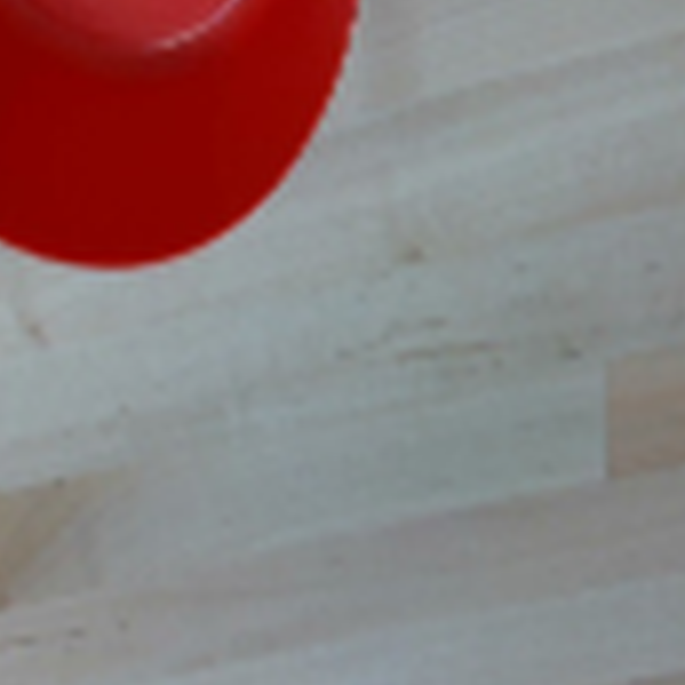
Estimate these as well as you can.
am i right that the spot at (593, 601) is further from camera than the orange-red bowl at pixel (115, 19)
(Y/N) Y.
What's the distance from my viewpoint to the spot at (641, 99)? 0.263 m.
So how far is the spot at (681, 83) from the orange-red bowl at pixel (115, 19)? 0.148 m.
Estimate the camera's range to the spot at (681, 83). 0.261 m.
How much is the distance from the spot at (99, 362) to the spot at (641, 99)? 0.165 m.
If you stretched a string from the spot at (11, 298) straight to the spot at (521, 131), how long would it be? 0.150 m.
